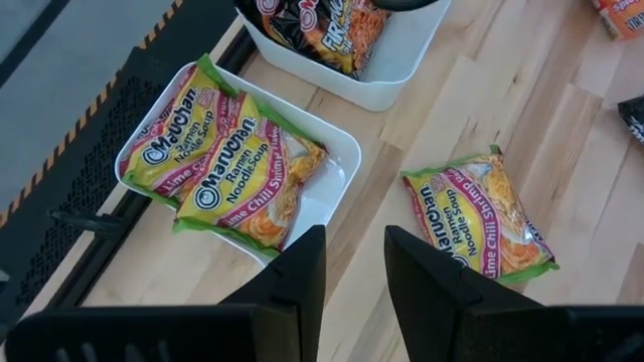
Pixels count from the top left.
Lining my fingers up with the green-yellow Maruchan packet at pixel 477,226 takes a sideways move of 5.4 in right.
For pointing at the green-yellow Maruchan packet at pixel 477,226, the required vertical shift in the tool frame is down.
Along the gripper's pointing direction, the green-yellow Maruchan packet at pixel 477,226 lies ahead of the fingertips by 7.4 in.
